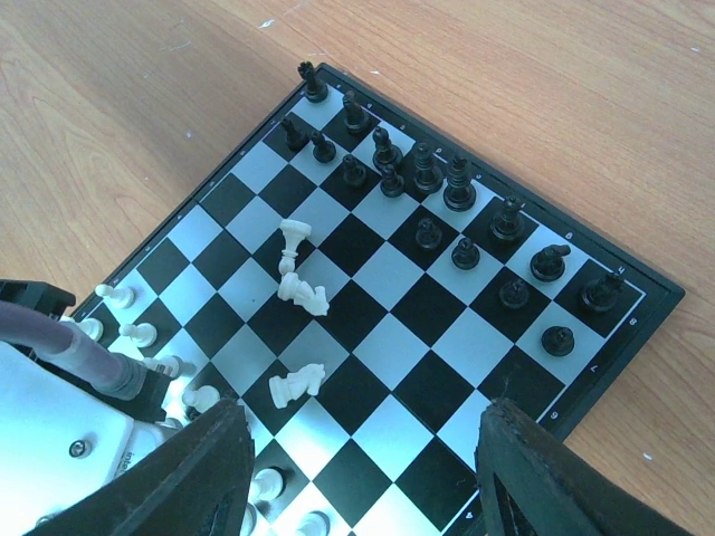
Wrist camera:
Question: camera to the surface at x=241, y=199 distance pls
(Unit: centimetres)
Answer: Roughly 30.5 centimetres.

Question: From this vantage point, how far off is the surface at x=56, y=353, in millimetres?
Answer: Roughly 106 millimetres.

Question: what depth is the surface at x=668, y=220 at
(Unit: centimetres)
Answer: Roughly 25.0 centimetres.

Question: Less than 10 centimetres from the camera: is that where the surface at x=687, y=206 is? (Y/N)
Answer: N.

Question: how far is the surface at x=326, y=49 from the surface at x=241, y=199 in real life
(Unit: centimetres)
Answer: Roughly 15.0 centimetres.

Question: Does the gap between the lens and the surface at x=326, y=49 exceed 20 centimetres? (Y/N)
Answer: Y.

